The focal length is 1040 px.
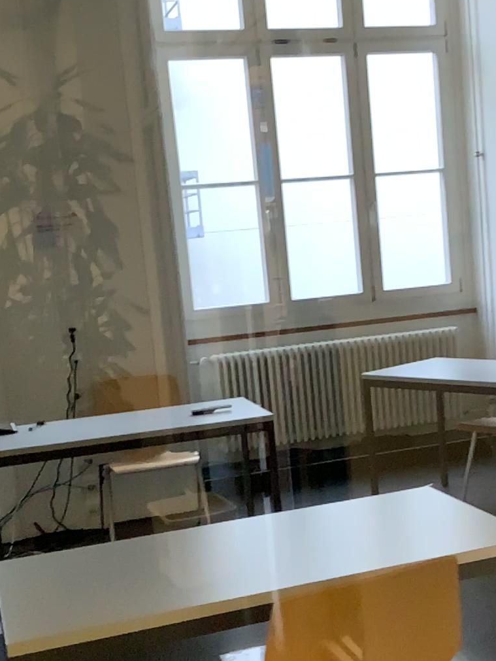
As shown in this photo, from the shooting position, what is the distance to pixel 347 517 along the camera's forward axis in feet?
8.68

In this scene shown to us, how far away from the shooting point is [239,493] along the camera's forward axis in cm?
474

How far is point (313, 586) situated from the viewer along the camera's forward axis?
1.95 m

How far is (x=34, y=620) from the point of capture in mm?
2160

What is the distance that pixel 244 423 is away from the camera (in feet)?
14.6

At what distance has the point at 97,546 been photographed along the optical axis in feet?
8.42

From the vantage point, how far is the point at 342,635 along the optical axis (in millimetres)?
1949
